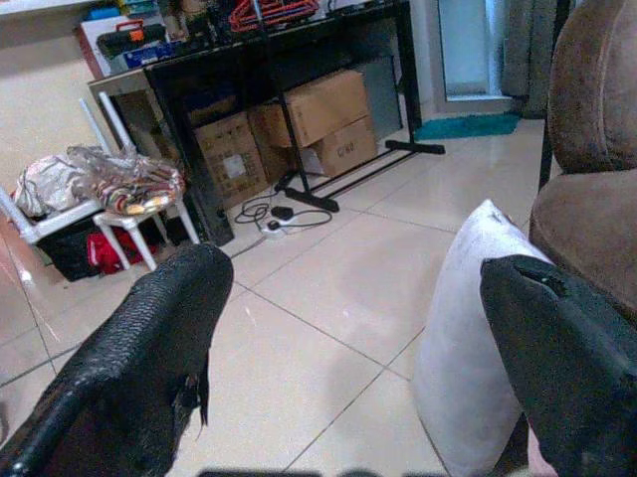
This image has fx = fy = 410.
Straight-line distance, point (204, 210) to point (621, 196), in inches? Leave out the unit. 48.3
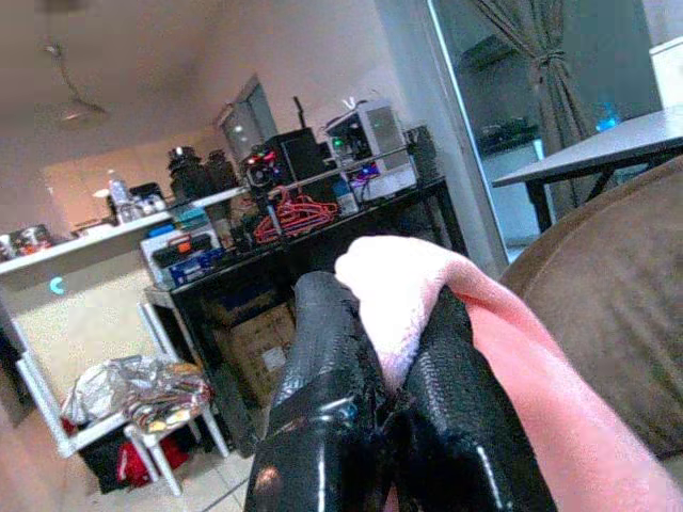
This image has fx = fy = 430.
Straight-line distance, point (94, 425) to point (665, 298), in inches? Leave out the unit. 71.5
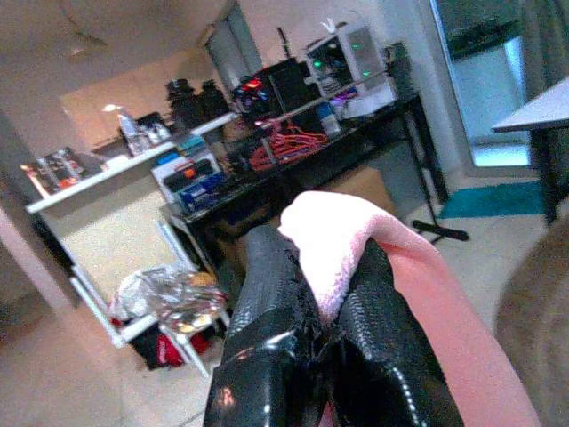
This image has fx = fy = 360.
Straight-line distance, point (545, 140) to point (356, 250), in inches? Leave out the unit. 38.0
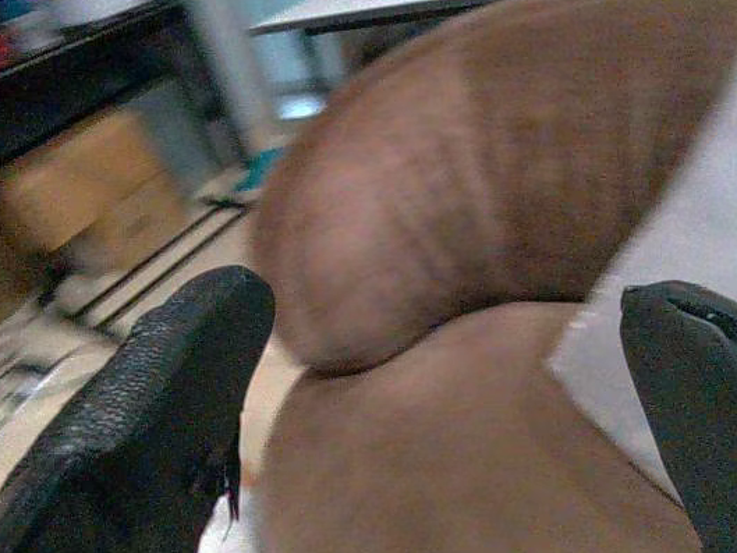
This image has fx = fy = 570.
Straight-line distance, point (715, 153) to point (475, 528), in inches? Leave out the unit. 15.4
